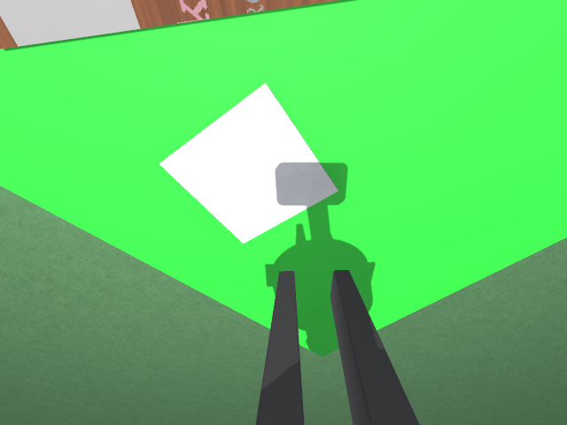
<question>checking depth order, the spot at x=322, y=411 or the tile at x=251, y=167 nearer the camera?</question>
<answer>The tile at x=251, y=167 is closer to the camera.</answer>
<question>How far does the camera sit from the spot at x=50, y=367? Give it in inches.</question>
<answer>70 inches or so.</answer>
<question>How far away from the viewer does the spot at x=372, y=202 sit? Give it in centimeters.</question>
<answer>22 centimeters from the camera.</answer>
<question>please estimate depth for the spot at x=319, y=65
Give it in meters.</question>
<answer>The spot at x=319, y=65 sits about 0.16 meters away.</answer>
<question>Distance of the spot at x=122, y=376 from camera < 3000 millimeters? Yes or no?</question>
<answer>Yes.</answer>
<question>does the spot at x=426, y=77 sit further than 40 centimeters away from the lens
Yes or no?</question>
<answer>No.</answer>
